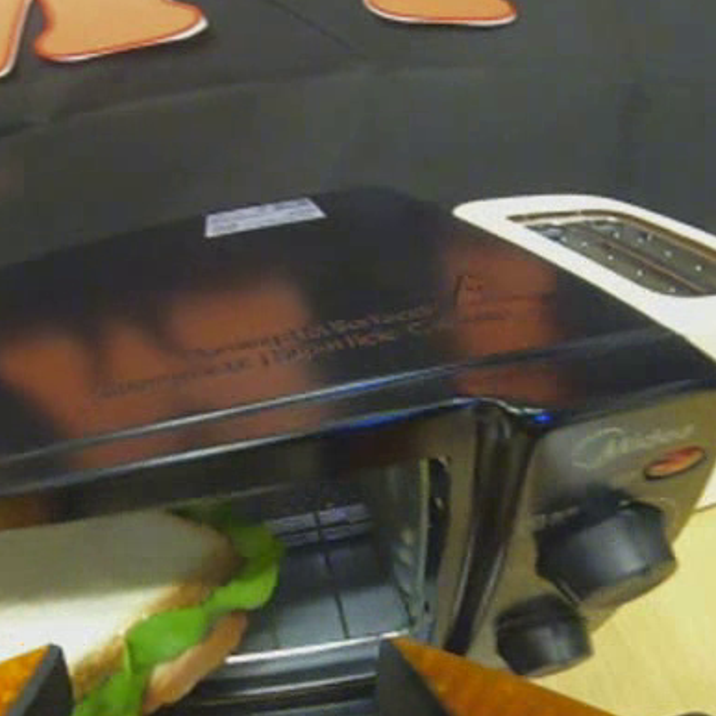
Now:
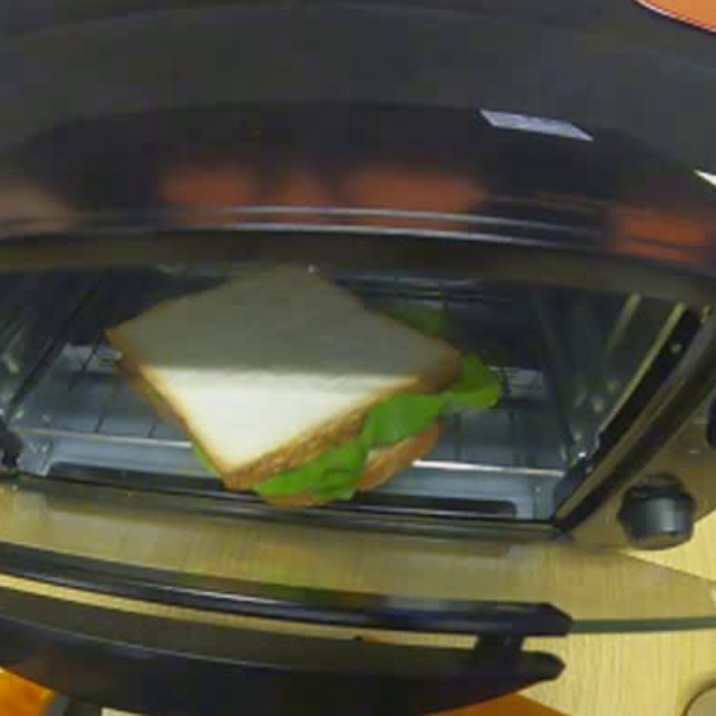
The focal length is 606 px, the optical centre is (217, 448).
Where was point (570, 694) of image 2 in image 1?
out of view
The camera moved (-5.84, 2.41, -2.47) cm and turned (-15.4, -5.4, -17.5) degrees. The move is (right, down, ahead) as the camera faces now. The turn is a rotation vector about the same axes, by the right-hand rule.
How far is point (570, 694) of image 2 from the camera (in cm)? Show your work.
Same point in image 1: out of view, so can't triangulate
Depth by eye: about 21.8 cm
